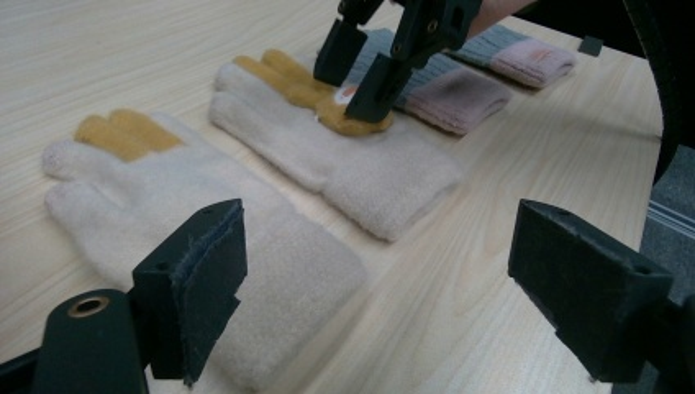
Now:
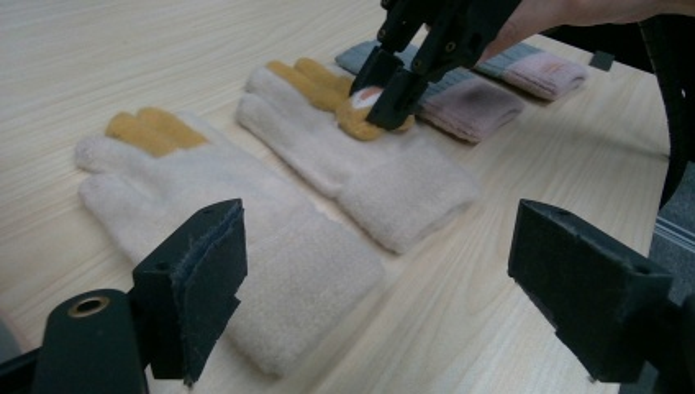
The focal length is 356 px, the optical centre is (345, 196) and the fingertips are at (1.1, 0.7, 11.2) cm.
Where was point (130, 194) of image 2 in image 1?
[98, 202]
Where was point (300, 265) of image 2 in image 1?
[278, 270]
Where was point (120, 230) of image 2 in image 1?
[87, 241]
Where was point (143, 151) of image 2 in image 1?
[113, 156]
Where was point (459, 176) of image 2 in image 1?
[444, 158]
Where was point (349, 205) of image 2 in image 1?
[336, 197]
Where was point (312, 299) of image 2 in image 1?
[288, 307]
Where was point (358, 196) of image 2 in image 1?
[344, 187]
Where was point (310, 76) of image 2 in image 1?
[281, 70]
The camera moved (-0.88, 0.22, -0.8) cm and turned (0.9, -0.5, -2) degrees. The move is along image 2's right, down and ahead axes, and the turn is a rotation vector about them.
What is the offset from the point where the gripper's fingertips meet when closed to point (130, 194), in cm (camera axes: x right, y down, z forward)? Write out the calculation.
In image 1: (98, 202)
Lens distortion: small
With the camera's turn undone = (98, 202) rotated by (-0.9, 0.5, 2) degrees = (102, 199)
Shift in x = 102 - 130 = -28 px
Pixels from centre = 102 - 345 = -243 px
Depth = (focal length × move right - pixels from centre × move ahead) / shift = (356 × (-0.88) - (-243) × (-0.8)) / (-28) = (-313.28 - 194.4) / (-28) = -507.68 / (-28) = 18.1 cm
Right of the camera ≈ -11.1 cm
Down from the camera ≈ -0.1 cm
Offset = (right, down, depth) - fingertips = (-11.1, -0.1, 18.1) - (1.1, 0.7, 11.2) = (-12.2, -0.8, 6.9) cm
Between the fingers? no
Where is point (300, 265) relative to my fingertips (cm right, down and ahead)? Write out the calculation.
In image 1: (278, 270)
Lens distortion: small
With the camera's turn undone = (278, 270) rotated by (-0.9, 0.5, 2) degrees = (278, 273)
Shift in x = 278 - 300 = -22 px
Pixels from centre = 278 - 345 = -67 px
Depth = (focal length × move right - pixels from centre × move ahead) / shift = (356 × (-0.88) - (-67) × (-0.8)) / (-22) = (-313.28 - 53.6) / (-22) = -366.88 / (-22) = 16.7 cm
Right of the camera = (x - centre x) × depth / focal length = (300 - 345) × 16.7 / 356 = -2.1 cm
Down from the camera = (y - centre y) × depth / focal length = (265 - 196) × 16.7 / 356 = 3.2 cm
Offset = (right, down, depth) - fingertips = (-2.1, 3.2, 16.7) - (1.1, 0.7, 11.2) = (-3.2, 2.5, 5.5) cm
Between the fingers? no
